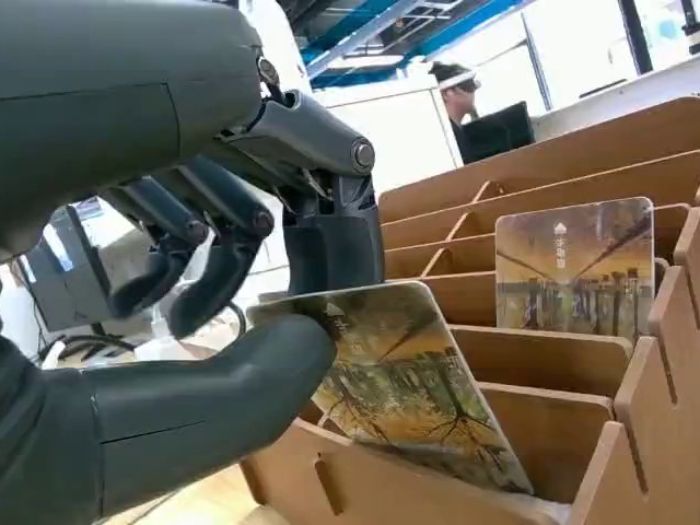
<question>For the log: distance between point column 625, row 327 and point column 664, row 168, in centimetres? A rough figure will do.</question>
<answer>6 cm</answer>
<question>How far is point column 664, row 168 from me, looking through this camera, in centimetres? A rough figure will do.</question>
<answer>16 cm</answer>
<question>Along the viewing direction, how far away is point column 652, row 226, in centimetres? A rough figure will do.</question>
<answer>14 cm</answer>
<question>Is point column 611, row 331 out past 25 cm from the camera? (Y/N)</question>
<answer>N</answer>
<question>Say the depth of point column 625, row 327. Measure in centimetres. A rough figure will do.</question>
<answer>14 cm</answer>
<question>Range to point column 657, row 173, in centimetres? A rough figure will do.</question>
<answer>17 cm</answer>
